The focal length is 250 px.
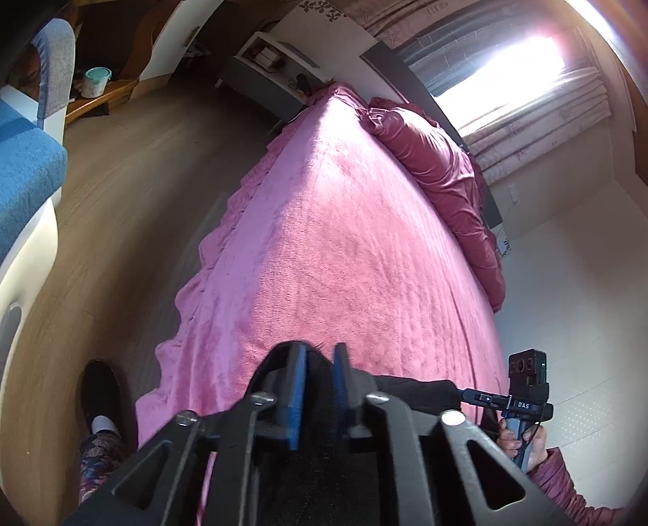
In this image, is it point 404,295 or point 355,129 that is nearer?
point 404,295

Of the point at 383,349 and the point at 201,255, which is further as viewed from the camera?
the point at 201,255

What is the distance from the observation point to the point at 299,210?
314 millimetres

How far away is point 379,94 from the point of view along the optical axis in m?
1.24

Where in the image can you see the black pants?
[320, 405]

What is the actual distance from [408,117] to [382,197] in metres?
0.67

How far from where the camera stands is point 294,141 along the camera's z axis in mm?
550

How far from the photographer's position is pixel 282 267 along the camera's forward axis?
254 mm

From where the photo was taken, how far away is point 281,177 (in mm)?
422

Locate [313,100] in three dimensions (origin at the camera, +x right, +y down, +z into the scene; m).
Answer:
(-0.027, -0.950, 1.045)

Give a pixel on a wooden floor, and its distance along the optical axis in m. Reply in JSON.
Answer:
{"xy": [122, 202], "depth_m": 0.524}

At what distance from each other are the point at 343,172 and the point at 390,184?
0.798 feet

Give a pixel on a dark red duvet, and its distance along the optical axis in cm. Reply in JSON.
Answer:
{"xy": [442, 162], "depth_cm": 93.0}

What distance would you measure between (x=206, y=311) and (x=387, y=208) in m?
0.41

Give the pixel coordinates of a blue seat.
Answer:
(24, 178)

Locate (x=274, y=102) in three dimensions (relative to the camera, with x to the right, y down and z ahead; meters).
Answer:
(-0.243, -1.009, 1.109)

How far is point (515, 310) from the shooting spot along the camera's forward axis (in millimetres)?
1858

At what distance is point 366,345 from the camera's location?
0.902 feet

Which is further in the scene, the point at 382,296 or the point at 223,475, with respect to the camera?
the point at 382,296

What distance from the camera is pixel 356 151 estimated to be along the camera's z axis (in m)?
0.57

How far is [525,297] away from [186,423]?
2.71m
